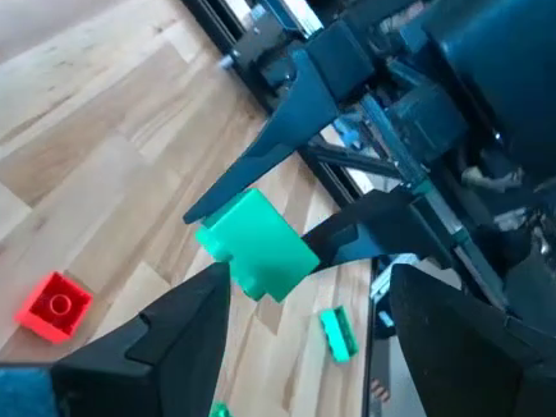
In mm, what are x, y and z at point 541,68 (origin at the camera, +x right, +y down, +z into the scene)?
(78, -42, 122)

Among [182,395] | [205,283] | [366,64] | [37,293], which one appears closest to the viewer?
[182,395]

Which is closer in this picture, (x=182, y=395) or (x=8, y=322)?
(x=182, y=395)

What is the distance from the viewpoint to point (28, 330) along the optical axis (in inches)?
10.27

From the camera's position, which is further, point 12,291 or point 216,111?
point 216,111

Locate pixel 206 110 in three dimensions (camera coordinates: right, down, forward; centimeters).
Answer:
(-8.7, -11.9, 50.5)

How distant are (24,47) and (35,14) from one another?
0.042 metres

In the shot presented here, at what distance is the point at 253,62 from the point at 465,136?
48.8 cm

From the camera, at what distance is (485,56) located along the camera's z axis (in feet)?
0.404

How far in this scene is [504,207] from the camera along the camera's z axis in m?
0.173

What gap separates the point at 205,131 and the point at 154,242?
0.564ft

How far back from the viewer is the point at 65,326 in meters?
0.262

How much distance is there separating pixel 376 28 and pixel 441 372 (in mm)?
129

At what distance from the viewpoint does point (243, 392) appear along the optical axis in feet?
1.263

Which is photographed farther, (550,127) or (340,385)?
(340,385)

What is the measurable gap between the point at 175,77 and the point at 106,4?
0.099 m

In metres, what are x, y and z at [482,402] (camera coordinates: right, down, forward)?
(0.035, 0.033, 0.069)

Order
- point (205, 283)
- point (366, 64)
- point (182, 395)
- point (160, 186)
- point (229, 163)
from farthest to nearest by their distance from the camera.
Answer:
1. point (229, 163)
2. point (160, 186)
3. point (366, 64)
4. point (205, 283)
5. point (182, 395)

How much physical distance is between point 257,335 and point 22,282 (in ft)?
0.763

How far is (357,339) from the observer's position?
594 millimetres

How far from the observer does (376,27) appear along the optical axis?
160 mm

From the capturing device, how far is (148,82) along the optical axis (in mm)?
439

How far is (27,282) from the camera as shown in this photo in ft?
0.888
